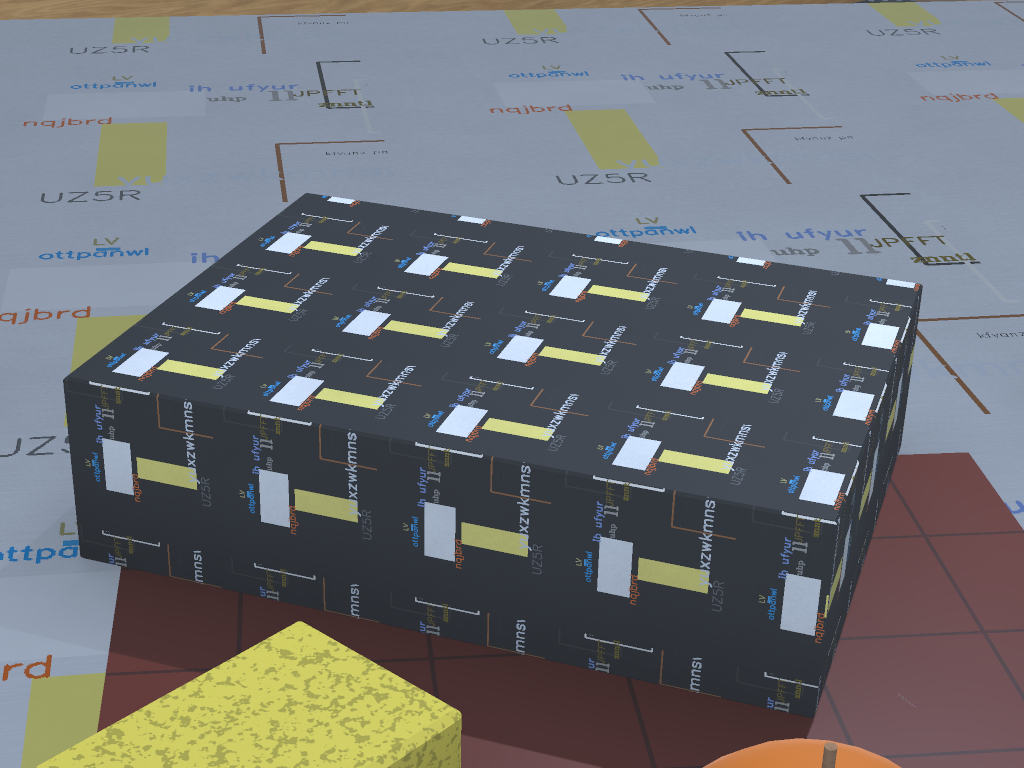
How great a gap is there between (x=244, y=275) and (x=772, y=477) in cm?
20.2

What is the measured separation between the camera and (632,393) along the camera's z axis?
20.38 inches

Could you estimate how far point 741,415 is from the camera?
507 millimetres

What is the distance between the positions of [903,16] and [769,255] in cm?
42.9

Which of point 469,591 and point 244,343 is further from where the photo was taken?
point 244,343

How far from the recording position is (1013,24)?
113.1 centimetres

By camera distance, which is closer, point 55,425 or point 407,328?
point 407,328

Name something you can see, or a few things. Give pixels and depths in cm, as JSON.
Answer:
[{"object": "box", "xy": [510, 441], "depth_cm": 49.0}]

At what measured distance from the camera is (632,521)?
475mm

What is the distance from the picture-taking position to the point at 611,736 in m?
0.474

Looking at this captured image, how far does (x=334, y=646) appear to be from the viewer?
17.58 inches

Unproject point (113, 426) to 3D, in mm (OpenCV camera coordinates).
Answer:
(-116, 12, 520)

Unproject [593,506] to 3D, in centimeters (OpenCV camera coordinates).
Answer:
(2.2, 3.3, 47.7)

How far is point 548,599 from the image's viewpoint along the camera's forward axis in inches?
19.48

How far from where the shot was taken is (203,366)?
1.729ft

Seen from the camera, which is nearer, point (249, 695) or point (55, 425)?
point (249, 695)

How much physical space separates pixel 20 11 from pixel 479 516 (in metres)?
2.713

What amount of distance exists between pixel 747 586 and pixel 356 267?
19.2cm
